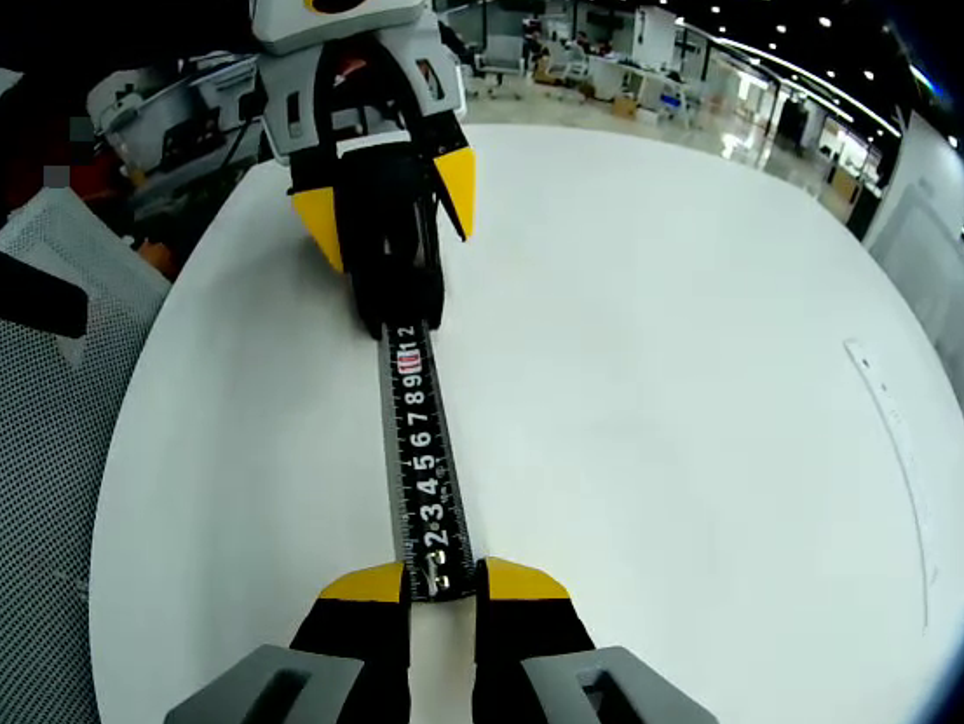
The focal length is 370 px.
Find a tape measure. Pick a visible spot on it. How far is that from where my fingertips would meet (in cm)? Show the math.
Where the fingertips would meet: pixel (457, 550), depth ≈ 12.5 cm
Tape measure: pixel (427, 506), depth ≈ 13.0 cm
Ahead = object depth - fingertip depth = 13.0 - 12.5 = 0.5 cm
Right of the fingertips ≈ -1.1 cm
Down from the fingertips ≈ -1.6 cm
Straight-line distance = sqrt(ahead^2 + right^2 + down^2) = sqrt(0.5^2 + (-1.1)^2 + (-1.6)^2) = 2.0 cm
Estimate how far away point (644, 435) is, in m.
0.155
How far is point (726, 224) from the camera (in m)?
0.280
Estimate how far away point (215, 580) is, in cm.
12.1
